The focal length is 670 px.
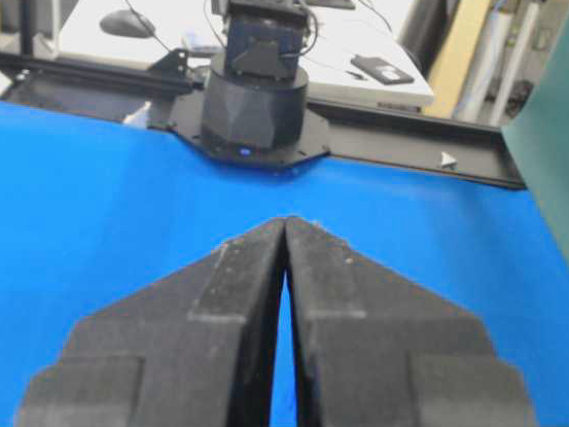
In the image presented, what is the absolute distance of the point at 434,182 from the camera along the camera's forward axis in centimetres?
77.5

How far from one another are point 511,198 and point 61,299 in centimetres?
50.2

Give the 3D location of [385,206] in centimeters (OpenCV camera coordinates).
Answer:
(10.8, -0.8, 71.3)

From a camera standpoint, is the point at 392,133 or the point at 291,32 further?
the point at 392,133

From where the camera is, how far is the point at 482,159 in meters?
0.846

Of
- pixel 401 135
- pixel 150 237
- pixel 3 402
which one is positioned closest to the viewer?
pixel 3 402

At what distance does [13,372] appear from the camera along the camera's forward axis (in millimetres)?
458

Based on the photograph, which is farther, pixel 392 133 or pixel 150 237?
pixel 392 133

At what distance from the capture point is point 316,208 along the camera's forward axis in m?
0.689

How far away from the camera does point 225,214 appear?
64.9cm

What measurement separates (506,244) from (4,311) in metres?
0.467

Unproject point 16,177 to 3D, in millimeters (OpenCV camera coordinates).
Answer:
(-265, -36, 665)

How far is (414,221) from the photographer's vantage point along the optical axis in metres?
0.690

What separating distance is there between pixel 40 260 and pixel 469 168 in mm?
516

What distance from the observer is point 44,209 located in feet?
2.046

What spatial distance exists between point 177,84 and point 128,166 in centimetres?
23.3

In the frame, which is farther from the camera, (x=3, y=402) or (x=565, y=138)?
(x=565, y=138)

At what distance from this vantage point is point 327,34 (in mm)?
1348

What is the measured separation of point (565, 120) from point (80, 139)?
51.6 centimetres

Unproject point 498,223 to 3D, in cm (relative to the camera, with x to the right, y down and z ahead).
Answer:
(22.7, 1.1, 70.7)

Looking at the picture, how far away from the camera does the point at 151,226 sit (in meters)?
0.619

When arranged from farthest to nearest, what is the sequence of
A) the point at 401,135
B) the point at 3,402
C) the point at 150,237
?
the point at 401,135 > the point at 150,237 > the point at 3,402

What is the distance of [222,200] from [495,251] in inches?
10.80
